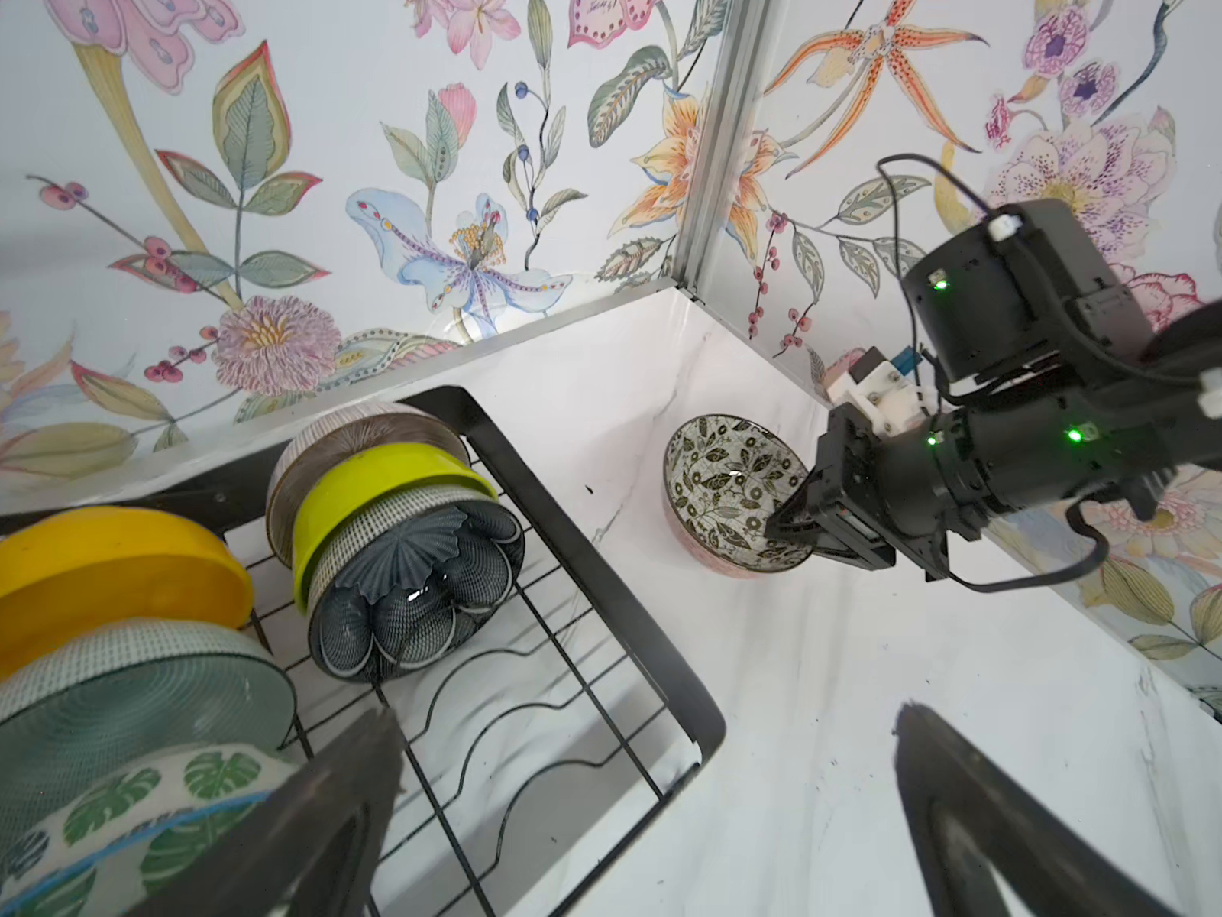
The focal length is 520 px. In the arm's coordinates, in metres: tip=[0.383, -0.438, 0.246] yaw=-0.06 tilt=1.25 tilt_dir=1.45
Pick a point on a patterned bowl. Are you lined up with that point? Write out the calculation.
Patterned bowl: at (730, 469)
Going straight down, the gripper lands at: (567, 901)
Gap right in the image ≈ 0.103 m
Gap up in the image ≈ 0.245 m
Image right, in the arm's axes = (cos(yaw), sin(yaw)) = (cos(-0.06), sin(-0.06)) = (0.998, -0.060)
Image up, in the arm's axes = (-sin(yaw), cos(yaw)) = (0.060, 0.998)
Move = gap right × image right + gap up × image up = 0.103 × (0.998, -0.060) + 0.245 × (0.060, 0.998) = (0.117, 0.238) m
Target = tip + move = (0.383, -0.438) + (0.117, 0.238) = (0.500, -0.200) m
Distance to move = √(0.117² + 0.238²) = 0.265 m
Lined up (within 0.02 m)? 0.265 ≥ 0.02, so no
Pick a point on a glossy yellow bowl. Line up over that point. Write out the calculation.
Glossy yellow bowl: at (104, 565)
Going straight down, the gripper lands at: (567, 901)
Gap right in the image ≈ -0.209 m
Gap up in the image ≈ 0.093 m
Image right, in the arm's axes = (cos(yaw), sin(yaw)) = (cos(-0.06), sin(-0.06)) = (0.998, -0.060)
Image up, in the arm's axes = (-sin(yaw), cos(yaw)) = (0.060, 0.998)
Move = gap right × image right + gap up × image up = -0.209 × (0.998, -0.060) + 0.093 × (0.060, 0.998) = (-0.203, 0.105) m
Target = tip + move = (0.383, -0.438) + (-0.203, 0.105) = (0.180, -0.333) m
Distance to move = √((-0.203)² + 0.105²) = 0.229 m
Lined up to begin with (within 0.02 m)? 0.229 ≥ 0.02, so no
